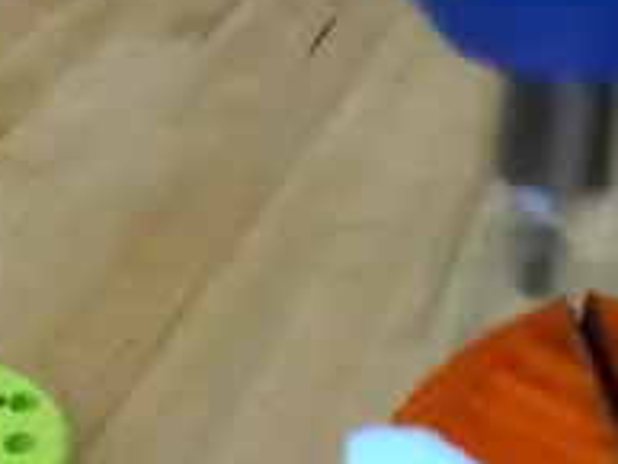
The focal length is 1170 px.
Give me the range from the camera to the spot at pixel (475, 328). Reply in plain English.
The spot at pixel (475, 328) sits about 45.4 cm away.
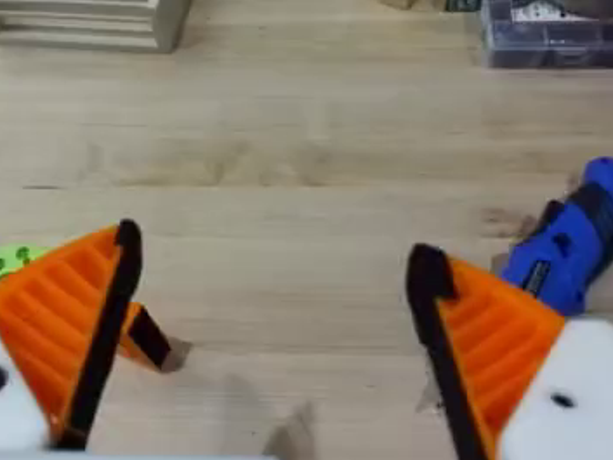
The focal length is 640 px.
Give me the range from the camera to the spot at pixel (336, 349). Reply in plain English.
The spot at pixel (336, 349) sits about 44.4 cm away.
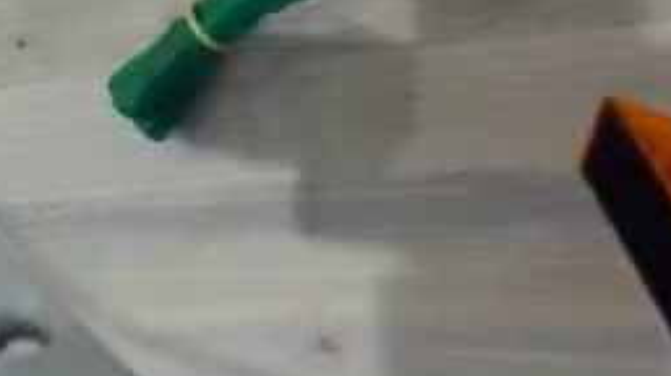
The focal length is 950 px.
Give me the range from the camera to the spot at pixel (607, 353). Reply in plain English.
The spot at pixel (607, 353) sits about 36.1 cm away.
